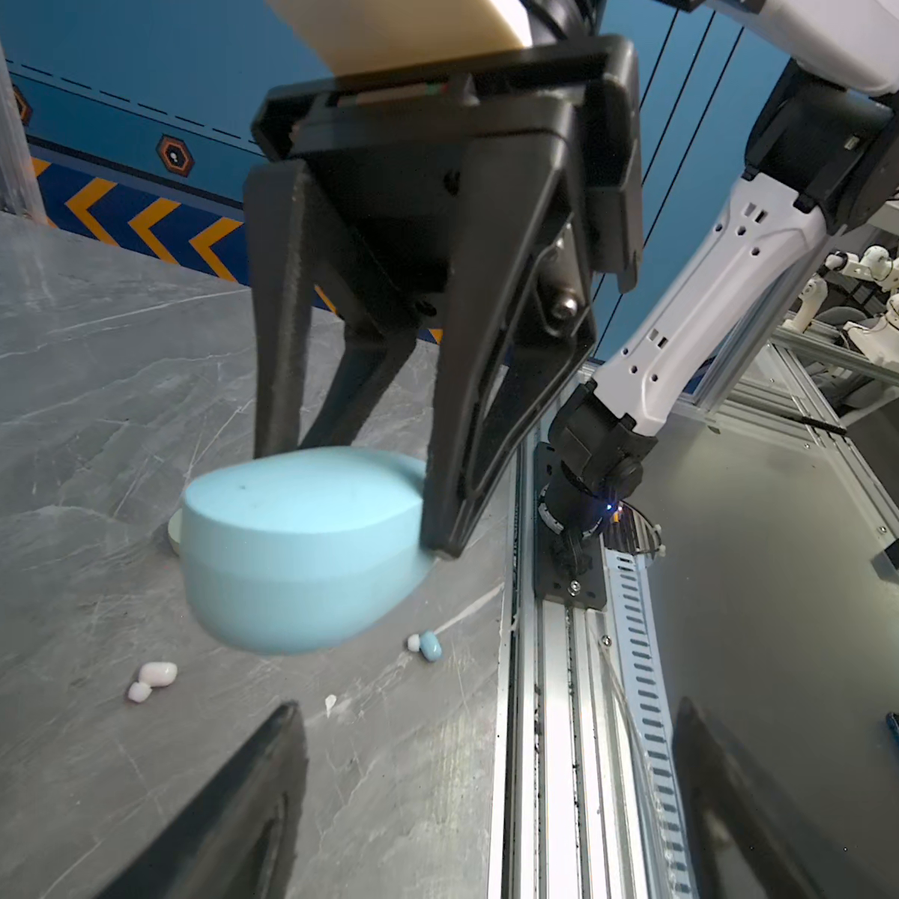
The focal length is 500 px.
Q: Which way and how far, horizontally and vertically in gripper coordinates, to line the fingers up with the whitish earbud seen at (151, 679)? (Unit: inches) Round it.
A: 9 left; 7 down
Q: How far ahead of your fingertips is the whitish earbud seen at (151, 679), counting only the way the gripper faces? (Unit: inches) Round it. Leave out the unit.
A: 6
